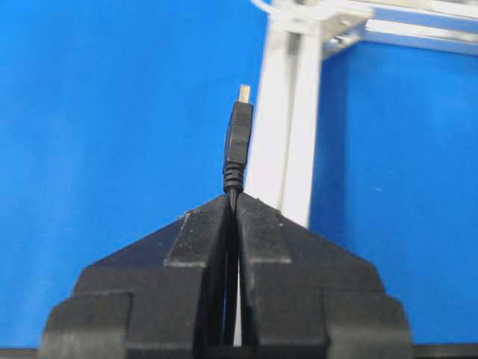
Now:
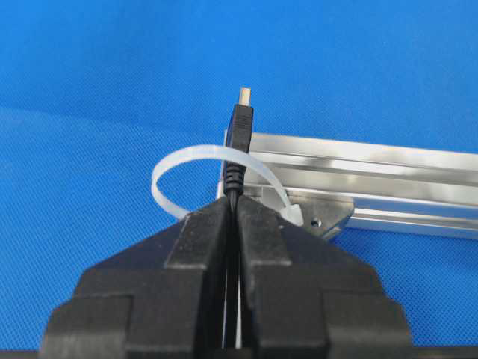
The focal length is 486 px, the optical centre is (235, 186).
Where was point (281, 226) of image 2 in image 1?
on the gripper
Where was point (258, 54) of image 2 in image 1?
out of view
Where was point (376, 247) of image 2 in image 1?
[383, 54]
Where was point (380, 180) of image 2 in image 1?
out of view
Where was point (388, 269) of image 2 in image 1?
[390, 68]
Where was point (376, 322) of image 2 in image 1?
on the gripper
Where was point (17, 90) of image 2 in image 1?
out of view
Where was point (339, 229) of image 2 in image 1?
[356, 35]
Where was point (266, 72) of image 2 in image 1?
out of view
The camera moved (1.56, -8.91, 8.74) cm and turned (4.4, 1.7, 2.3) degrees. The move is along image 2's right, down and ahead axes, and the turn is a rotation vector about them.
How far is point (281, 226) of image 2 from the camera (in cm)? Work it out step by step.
In image 1: it moves with the camera, so can't triangulate
Estimated depth ≈ 11.9 cm
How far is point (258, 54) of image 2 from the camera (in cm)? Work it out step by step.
In image 1: out of view, so can't triangulate
Estimated depth ≈ 28.8 cm
